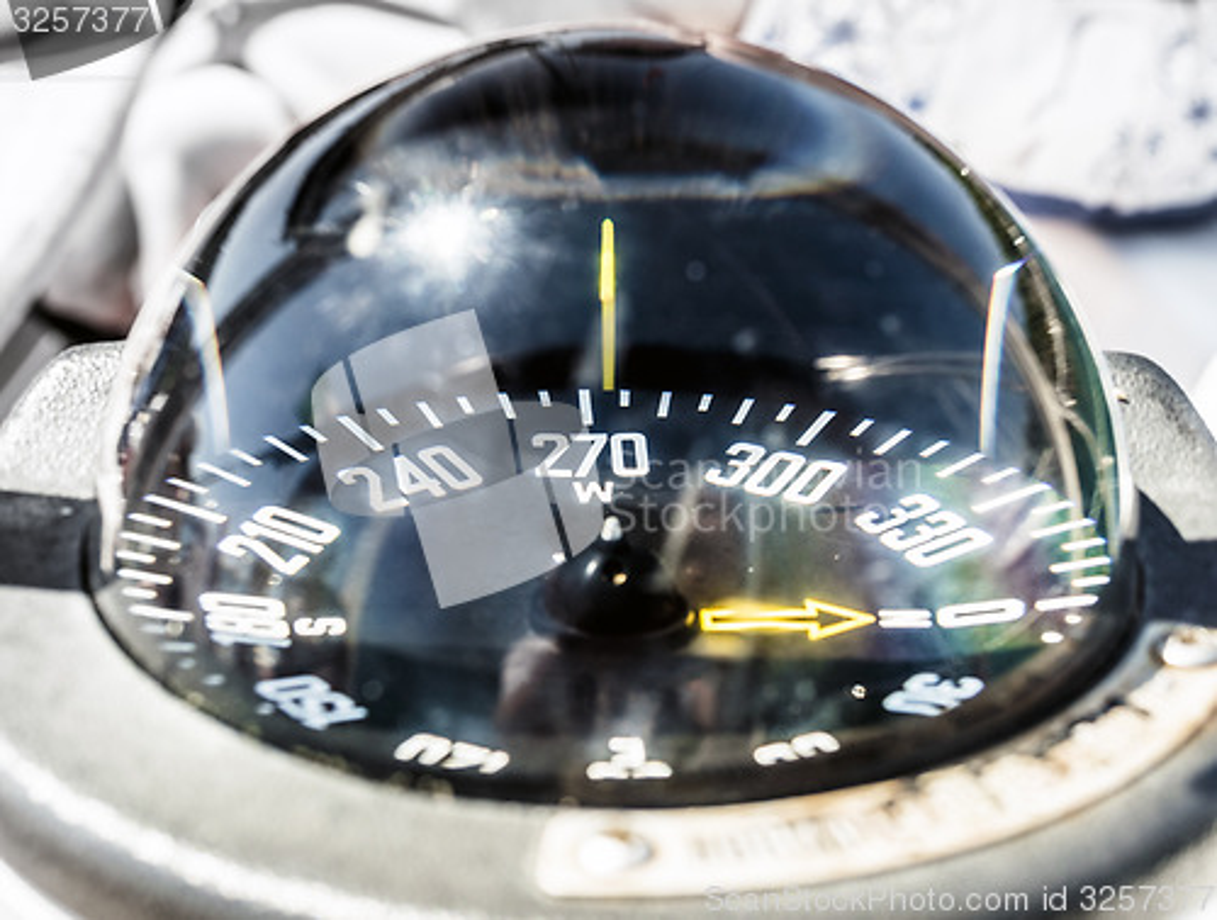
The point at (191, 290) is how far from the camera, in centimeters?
28.2

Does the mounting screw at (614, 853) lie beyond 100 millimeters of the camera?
yes

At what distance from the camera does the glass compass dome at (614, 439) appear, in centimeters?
29.0

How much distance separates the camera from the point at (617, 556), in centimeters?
26.0

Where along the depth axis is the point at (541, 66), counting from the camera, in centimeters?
28.1

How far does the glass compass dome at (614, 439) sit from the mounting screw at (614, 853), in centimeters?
8.3

